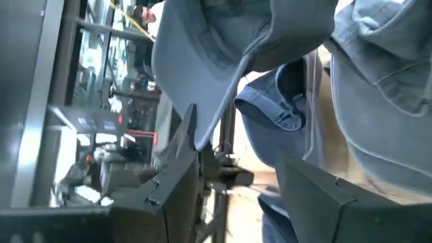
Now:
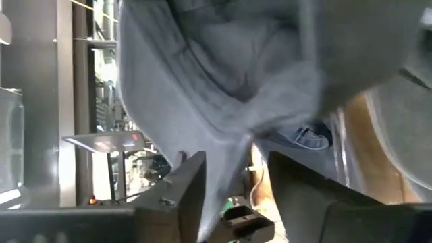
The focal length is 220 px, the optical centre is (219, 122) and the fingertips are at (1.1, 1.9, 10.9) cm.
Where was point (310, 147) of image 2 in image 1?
[287, 128]
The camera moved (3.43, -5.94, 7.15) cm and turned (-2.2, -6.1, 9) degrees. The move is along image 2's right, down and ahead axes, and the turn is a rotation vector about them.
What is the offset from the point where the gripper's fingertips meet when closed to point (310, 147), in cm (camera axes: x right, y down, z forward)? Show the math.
In image 1: (287, 128)
Lens distortion: small
Without the rotation = (287, 128) rotated by (2.2, 6.1, -9) degrees = (313, 107)
Disparity in y = 107 - 147 = -40 px
Pixels from centre = 107 - 122 = -15 px
Depth = (focal length * move down - pixels from centre * move ahead) / disparity = (220 * (-5.94) - (-15) * 7.15) / (-40) = (-1306.8 - (-107.25)) / (-40) = -1199.55 / (-40) = 30.0 cm
Right of the camera = (x - centre x) * depth / focal length = (310 - 219) * 30.0 / 220 = 12.4 cm
Down from the camera = (y - centre y) * depth / focal length = (147 - 122) * 30.0 / 220 = 3.4 cm
From the fingertips = (right, down, depth) - fingertips = (12.4, 3.4, 30.0) - (1.1, 1.9, 10.9) = (11.3, 1.5, 19.1) cm
If I closed now, would that point be between the fingertips? no
